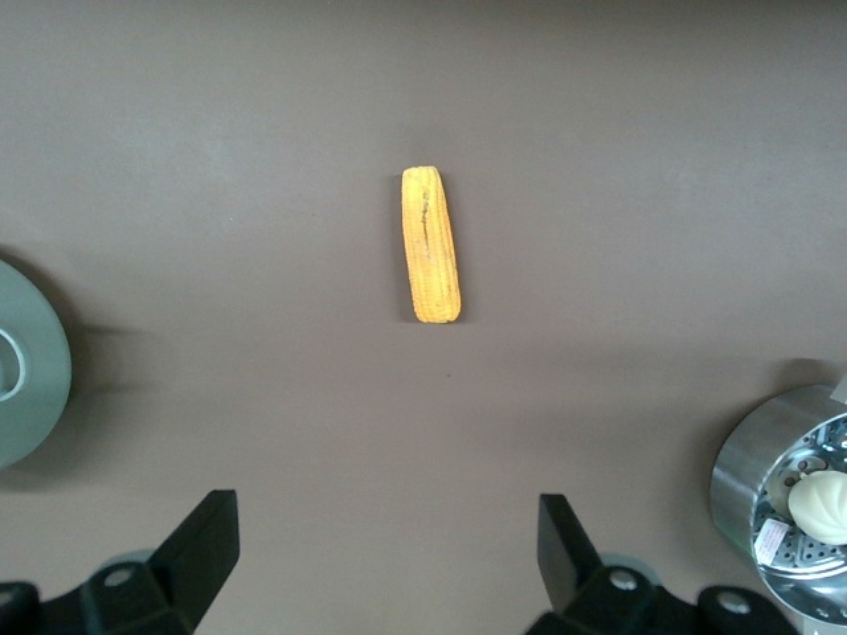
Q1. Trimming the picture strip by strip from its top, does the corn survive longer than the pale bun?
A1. No

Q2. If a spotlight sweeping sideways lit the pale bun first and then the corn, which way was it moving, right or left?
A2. Left

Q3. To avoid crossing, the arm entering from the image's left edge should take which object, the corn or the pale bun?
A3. The corn

